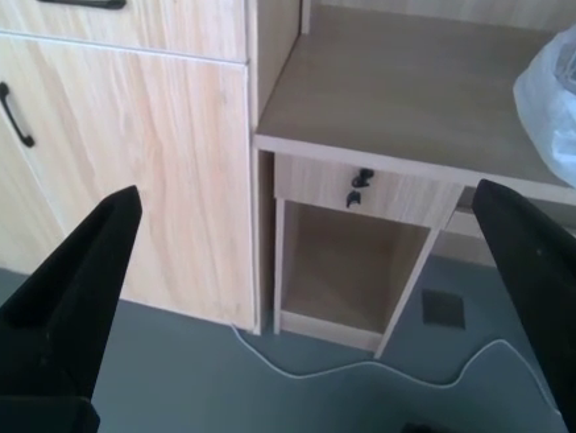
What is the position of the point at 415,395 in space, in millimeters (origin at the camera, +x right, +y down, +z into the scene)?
(279, 392, 973)

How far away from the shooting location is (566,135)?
51.8 cm

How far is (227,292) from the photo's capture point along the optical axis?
0.885 m

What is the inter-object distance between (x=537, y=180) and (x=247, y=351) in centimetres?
69.7

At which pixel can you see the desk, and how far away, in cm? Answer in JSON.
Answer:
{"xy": [371, 97], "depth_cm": 65.0}

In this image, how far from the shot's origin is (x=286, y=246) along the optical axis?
84.7 cm

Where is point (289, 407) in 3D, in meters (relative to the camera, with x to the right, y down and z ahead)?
(0.001, 0.409, 0.938)

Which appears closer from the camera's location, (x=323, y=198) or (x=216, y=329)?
(x=323, y=198)

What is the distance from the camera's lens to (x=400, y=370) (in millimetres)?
1002

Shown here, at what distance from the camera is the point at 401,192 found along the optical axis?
24.47 inches

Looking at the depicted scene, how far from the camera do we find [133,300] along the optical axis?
3.225ft

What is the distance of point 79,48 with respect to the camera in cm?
53.1

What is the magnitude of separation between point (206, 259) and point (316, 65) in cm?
39.6

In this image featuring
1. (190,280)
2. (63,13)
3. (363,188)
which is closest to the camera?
(63,13)

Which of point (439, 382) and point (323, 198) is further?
point (439, 382)

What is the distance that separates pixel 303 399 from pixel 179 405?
0.267 metres

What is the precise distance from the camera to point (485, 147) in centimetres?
59.2

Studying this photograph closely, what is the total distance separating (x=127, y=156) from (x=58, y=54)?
0.168 m
